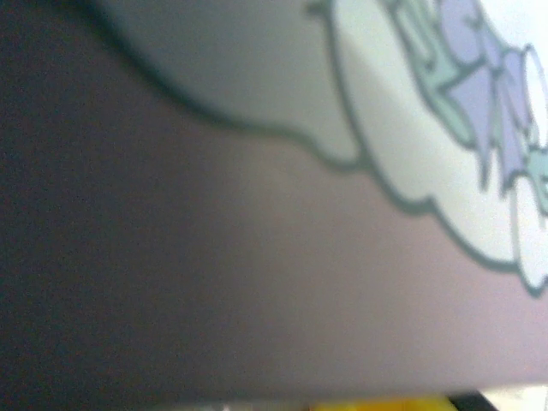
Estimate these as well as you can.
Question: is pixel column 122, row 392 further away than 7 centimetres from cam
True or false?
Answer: False.

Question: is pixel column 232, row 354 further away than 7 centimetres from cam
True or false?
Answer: False.

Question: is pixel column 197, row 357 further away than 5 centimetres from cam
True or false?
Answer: False.

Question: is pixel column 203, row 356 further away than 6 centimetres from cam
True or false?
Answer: False.

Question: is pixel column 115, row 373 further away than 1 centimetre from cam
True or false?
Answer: True.

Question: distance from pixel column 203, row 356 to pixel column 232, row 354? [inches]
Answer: 0.1 inches.

